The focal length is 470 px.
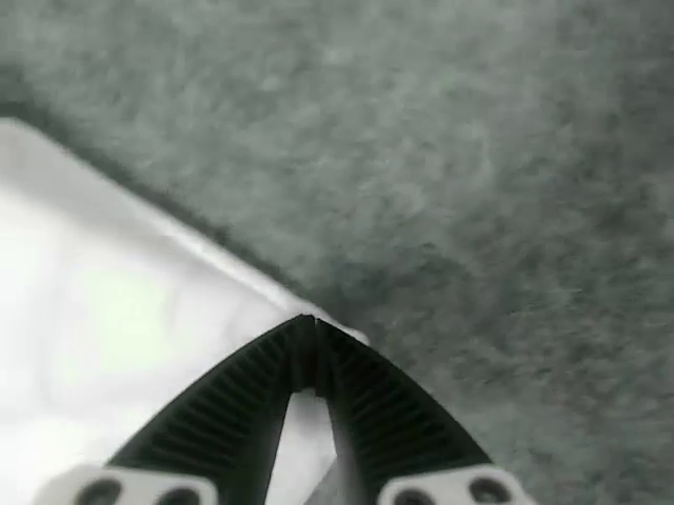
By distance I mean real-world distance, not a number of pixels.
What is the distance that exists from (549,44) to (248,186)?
0.081m

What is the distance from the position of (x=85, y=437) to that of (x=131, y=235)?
0.059 metres

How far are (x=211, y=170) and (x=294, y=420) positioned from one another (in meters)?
0.068

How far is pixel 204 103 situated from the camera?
0.378 feet

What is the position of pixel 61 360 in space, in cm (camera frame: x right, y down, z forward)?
(-7.5, 2.8, 12.6)

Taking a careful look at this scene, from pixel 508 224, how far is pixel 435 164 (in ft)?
0.081

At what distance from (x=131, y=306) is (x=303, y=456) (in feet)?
0.203

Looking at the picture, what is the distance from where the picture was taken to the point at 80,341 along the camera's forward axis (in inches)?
4.92

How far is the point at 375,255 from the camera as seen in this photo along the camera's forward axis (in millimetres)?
124

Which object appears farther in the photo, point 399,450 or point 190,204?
point 190,204

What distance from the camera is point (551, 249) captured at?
0.410 feet

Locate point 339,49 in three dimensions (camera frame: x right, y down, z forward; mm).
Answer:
(-2, -48, 113)

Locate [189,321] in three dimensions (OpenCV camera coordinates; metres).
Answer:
(-0.041, 0.018, 0.125)

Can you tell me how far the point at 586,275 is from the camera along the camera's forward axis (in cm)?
12.6

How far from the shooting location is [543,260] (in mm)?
125

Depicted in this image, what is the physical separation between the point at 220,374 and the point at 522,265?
8.1 cm

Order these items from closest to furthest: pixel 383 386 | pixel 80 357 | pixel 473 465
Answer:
pixel 473 465 → pixel 383 386 → pixel 80 357

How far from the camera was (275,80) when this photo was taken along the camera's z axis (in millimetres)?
114

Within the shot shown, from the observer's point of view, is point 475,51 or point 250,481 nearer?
point 250,481

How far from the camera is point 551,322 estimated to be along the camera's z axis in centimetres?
12.9

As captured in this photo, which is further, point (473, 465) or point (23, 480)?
point (23, 480)

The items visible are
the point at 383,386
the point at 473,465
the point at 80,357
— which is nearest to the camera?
the point at 473,465

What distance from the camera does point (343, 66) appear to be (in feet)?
0.374
